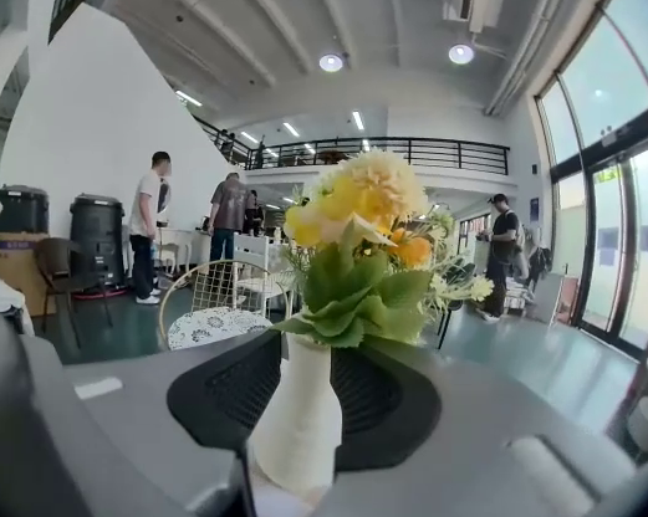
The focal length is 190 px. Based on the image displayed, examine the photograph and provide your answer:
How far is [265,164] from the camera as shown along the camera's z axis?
622.7 cm

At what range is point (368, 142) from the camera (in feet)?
15.767

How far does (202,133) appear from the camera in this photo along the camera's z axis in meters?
2.585

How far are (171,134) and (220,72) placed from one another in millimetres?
4684

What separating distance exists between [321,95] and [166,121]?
4.882 meters

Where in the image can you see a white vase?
(297, 424)

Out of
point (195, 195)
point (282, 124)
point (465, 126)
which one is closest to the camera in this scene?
point (195, 195)

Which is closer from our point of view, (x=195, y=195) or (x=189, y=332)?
(x=189, y=332)

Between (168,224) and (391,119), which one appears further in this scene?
(391,119)

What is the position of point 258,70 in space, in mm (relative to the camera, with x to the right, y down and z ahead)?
(-1952, -5775, 3939)

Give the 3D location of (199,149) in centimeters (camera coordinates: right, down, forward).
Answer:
(-222.9, -193.2, 263.8)

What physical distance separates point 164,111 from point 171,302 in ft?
9.220

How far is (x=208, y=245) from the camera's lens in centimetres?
309.2

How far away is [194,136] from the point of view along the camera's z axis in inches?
96.24

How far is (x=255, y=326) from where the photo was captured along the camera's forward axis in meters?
0.787

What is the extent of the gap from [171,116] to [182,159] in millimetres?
742

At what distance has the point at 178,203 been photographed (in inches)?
97.40

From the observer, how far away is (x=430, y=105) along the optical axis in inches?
152.73
